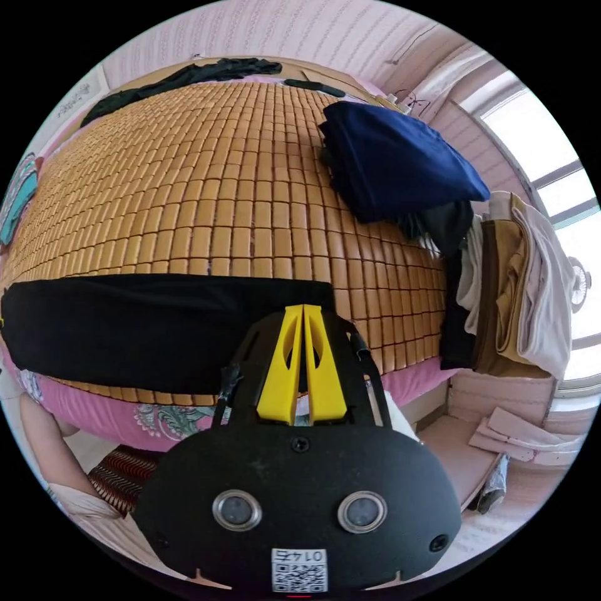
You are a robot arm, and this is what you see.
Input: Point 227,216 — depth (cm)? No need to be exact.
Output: Close to 17 centimeters.
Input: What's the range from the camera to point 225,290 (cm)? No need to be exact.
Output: About 16 centimeters from the camera.
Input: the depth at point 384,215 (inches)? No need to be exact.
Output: Its depth is about 8 inches.
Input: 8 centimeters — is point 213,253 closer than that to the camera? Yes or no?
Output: no
